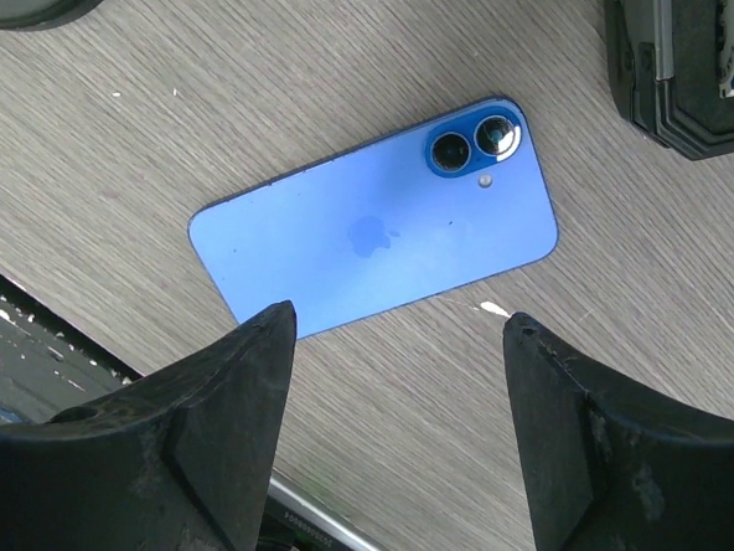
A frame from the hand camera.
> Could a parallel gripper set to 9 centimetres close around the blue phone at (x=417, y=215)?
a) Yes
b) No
a
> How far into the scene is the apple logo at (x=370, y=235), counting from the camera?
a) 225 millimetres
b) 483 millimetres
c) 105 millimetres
a
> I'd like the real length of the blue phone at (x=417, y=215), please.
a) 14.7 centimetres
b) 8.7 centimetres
a
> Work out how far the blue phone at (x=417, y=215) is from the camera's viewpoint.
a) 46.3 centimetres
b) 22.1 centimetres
b
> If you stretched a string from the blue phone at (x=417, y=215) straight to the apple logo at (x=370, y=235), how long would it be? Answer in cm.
2.2 centimetres
